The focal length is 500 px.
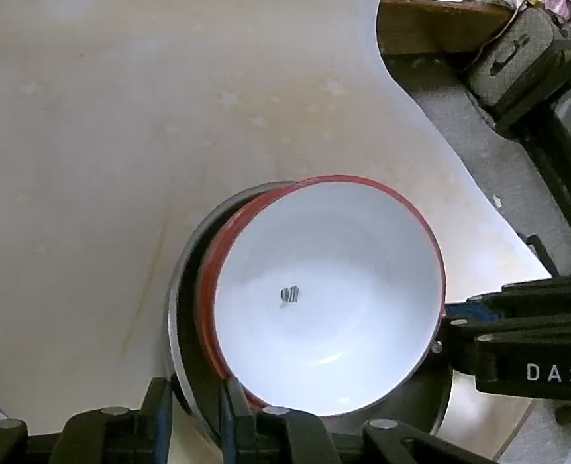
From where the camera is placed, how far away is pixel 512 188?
186.7 centimetres

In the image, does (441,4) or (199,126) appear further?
(441,4)

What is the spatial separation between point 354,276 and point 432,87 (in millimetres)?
1922

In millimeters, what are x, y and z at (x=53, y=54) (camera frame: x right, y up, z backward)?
(-121, 100, -237)

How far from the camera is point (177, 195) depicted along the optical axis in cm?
23.1

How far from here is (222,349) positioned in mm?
151

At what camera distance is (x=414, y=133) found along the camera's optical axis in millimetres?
344

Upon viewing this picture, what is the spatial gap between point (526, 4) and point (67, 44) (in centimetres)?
207.3

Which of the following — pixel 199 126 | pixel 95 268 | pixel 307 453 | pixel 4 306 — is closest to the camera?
pixel 307 453

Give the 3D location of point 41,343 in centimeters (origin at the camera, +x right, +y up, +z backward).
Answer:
(-9.3, -4.2, -17.2)

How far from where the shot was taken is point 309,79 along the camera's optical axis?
0.317 metres

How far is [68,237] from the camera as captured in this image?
0.646 ft

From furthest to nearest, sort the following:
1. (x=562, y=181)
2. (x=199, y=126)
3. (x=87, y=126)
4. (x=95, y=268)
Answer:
(x=562, y=181) > (x=199, y=126) > (x=87, y=126) > (x=95, y=268)

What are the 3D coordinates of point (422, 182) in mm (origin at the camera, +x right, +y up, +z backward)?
(91, 33, -322)

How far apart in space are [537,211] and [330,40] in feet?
6.136

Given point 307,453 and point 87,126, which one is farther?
point 87,126

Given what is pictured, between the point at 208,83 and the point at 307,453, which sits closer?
the point at 307,453

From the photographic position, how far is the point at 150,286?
8.04 inches

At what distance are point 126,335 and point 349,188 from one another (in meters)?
0.104

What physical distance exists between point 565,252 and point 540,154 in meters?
0.479

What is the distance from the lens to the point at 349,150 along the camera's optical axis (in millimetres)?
301

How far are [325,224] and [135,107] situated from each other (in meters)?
0.131

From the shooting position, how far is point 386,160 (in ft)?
1.030
